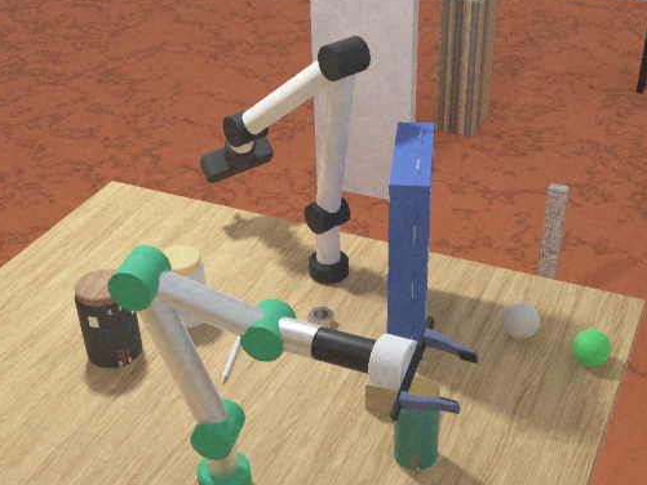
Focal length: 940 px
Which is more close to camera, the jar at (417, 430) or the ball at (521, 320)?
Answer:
The jar sits closer.
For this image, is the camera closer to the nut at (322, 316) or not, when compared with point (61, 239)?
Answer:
Yes
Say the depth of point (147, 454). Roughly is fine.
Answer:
1.3 metres or so.
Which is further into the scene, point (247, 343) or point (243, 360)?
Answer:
Probably point (243, 360).
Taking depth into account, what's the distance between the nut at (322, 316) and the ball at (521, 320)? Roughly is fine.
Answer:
roughly 0.3 metres
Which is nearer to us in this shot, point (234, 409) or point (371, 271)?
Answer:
Point (234, 409) is in front.
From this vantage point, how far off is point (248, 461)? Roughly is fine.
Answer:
About 1.3 metres from the camera.
